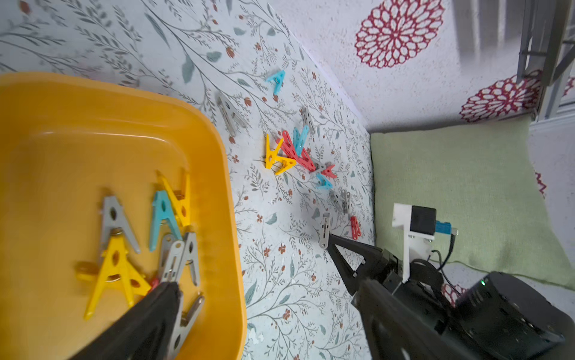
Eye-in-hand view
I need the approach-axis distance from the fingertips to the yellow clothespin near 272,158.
25.0 cm ahead.
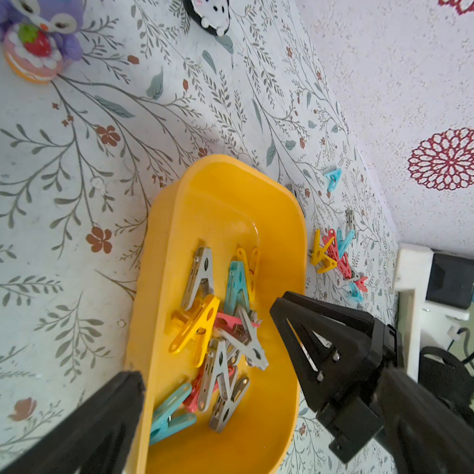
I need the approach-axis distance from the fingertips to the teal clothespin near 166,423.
6.6 cm ahead.
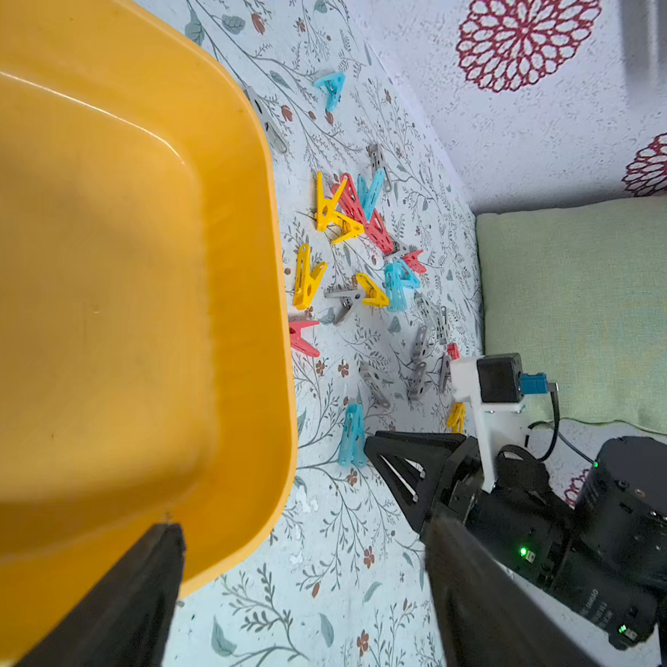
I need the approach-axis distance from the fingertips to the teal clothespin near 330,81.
41.5 cm ahead.
